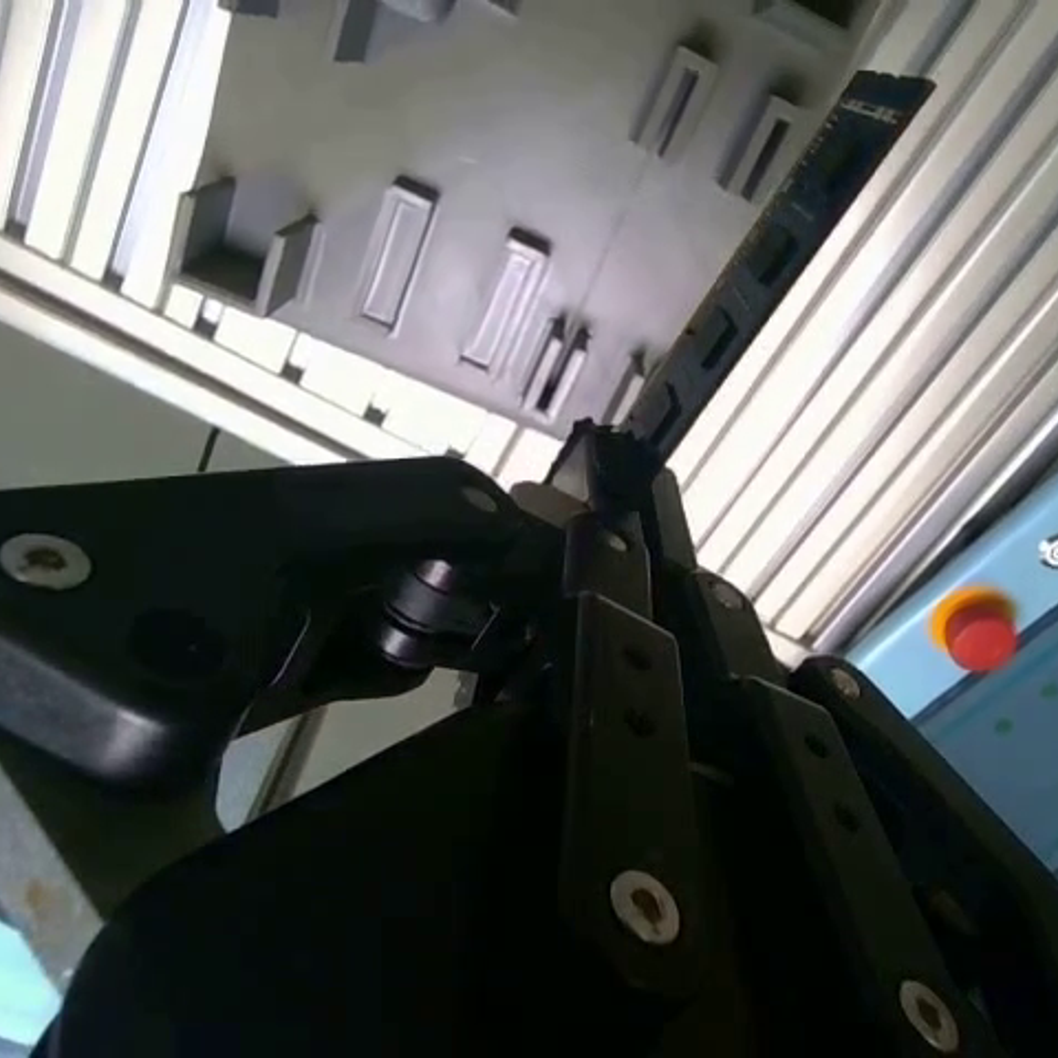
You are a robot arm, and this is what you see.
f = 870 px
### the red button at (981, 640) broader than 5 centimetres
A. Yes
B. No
B.

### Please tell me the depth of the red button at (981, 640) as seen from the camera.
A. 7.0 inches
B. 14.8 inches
B.

